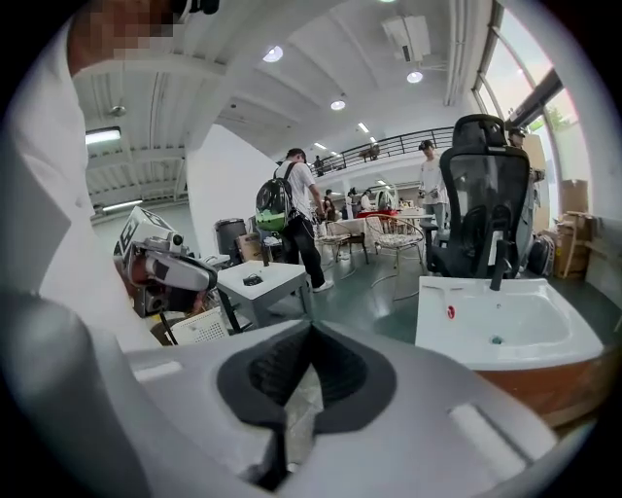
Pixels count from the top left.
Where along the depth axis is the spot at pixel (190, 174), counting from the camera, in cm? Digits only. 184.6
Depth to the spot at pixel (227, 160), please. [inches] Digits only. 104.1
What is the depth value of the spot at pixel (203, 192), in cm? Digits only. 214.5
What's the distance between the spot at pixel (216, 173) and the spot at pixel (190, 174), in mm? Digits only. 605
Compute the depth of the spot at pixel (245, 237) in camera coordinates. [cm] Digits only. 261.1
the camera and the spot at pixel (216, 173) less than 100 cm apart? no
